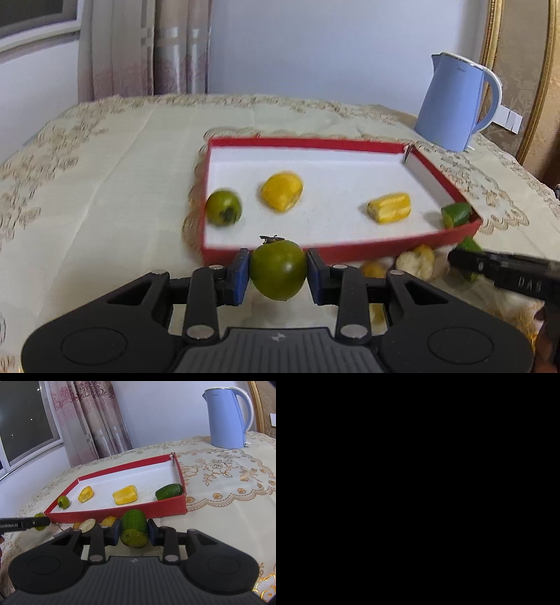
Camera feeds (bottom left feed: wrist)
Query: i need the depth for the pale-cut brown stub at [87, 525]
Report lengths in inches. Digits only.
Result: 7.1
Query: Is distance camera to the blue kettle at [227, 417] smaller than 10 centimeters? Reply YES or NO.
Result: NO.
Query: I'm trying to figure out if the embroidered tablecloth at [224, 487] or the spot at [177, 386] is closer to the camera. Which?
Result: embroidered tablecloth at [224, 487]
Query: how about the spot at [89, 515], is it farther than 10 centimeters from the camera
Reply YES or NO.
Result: YES.
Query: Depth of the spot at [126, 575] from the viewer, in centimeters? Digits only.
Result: 4.6
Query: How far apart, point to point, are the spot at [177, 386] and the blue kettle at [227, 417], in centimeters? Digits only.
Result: 78.6
